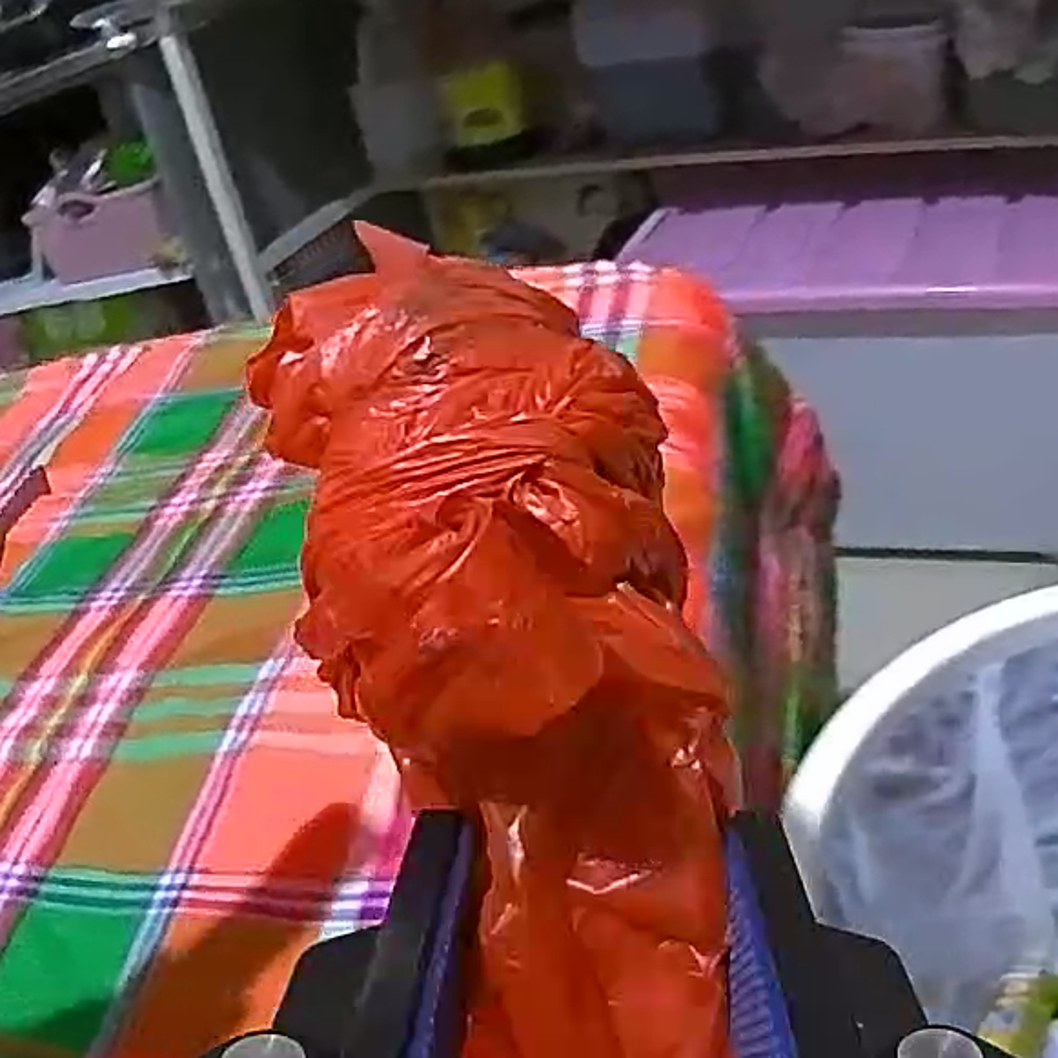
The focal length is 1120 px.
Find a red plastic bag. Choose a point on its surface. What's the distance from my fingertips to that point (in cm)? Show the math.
Where the fingertips would meet: at (596, 879), depth ≈ 12.9 cm
Red plastic bag: at (498, 558), depth ≈ 11.6 cm
Forward = object depth − fingertip depth = 11.6 − 12.9 = -1.3 cm
Right of the fingertips ≈ -1.0 cm
Down from the fingertips ≈ -3.8 cm
Distance = √(forward² + right² + down²) = √((-1.3)² + (-1.0)² + (-3.8)²) = 4.1 cm
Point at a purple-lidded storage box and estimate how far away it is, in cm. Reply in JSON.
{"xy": [953, 328], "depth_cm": 94.9}
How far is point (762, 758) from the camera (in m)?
0.366
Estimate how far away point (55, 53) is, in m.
1.080
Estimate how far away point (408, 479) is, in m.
0.125
